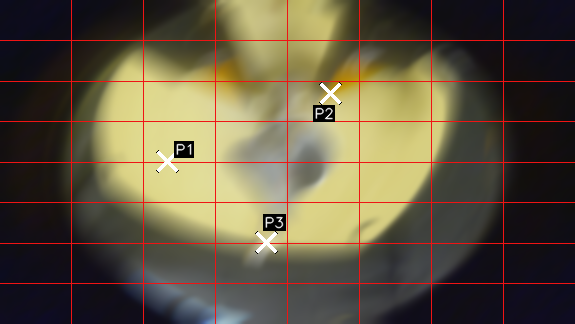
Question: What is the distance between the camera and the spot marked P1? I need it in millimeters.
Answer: Estimated at 227 mm.

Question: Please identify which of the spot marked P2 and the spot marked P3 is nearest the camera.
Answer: the spot marked P3

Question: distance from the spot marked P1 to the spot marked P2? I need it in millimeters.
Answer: Straight line: 322 mm.

